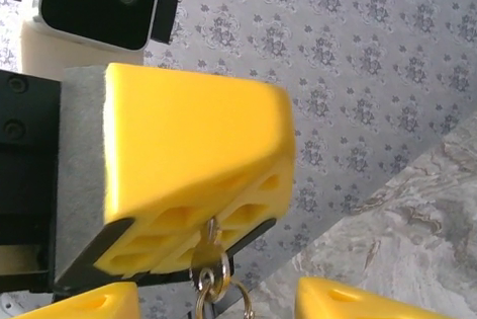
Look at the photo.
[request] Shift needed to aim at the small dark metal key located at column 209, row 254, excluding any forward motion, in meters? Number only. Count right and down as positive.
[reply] [-0.002, -0.003]
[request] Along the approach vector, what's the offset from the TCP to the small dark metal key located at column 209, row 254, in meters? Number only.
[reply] 0.012
